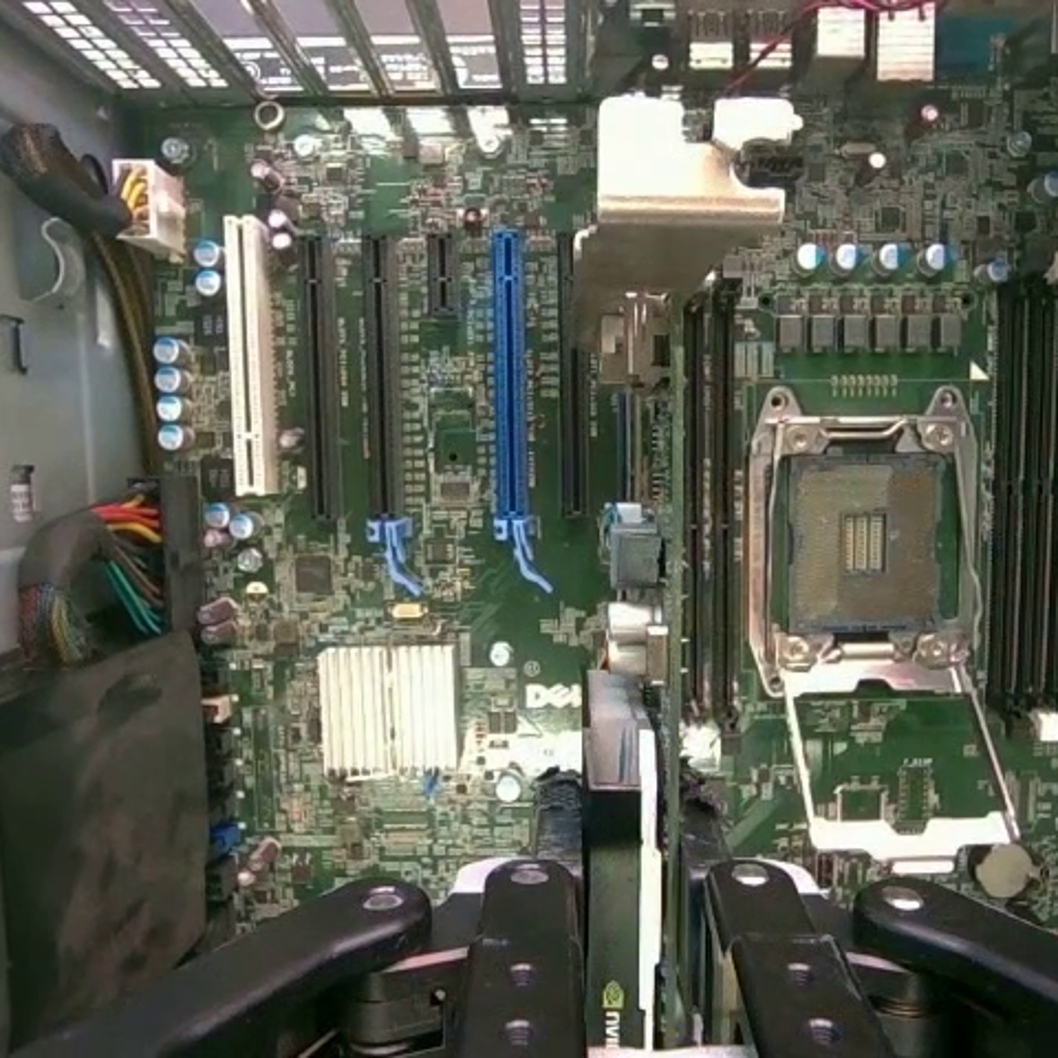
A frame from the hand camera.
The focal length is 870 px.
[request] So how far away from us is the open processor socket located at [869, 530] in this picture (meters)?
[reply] 0.287m
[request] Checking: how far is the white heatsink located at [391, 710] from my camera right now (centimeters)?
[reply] 28.8cm
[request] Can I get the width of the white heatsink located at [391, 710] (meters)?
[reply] 0.045m
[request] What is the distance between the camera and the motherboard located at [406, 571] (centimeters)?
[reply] 28.7cm
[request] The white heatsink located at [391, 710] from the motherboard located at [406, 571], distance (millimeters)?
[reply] 46mm
